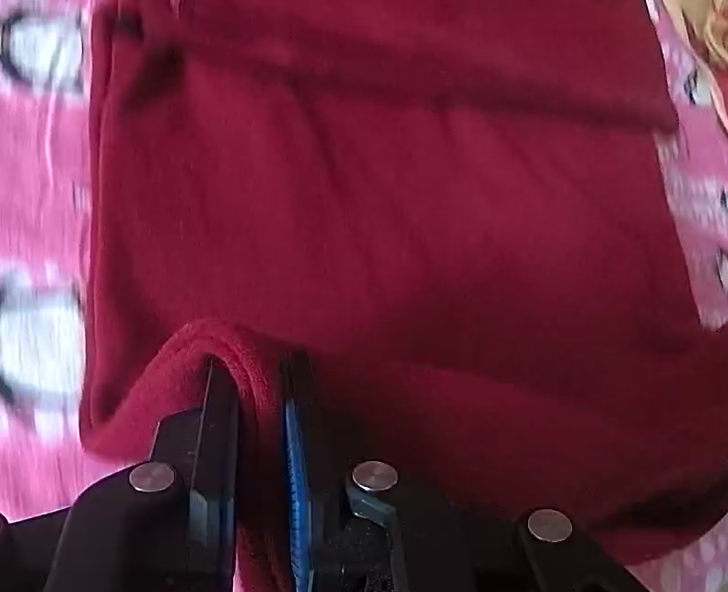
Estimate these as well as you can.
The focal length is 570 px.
I want to know how far the spot at pixel (128, 195) is from the spot at pixel (118, 303). I need it in millimetres. Tell me briefly.
=> Best guess: 43 mm.
i need the depth for the spot at pixel (358, 344)
I need it in millimetres. Tell me briefly.
=> Around 221 mm.
In three-dimensional space, how far apart are the spot at pixel (662, 29) and the spot at pixel (119, 21)? I need it in millimetres. Tell me briefly.
=> Roughly 475 mm.
depth of the spot at pixel (41, 325)
I need it in millimetres. Tell me briefly.
=> 176 mm.
How far back from the lens is the spot at pixel (662, 29)? I need it in millimetres. Tell me briefly.
=> I'd estimate 441 mm.
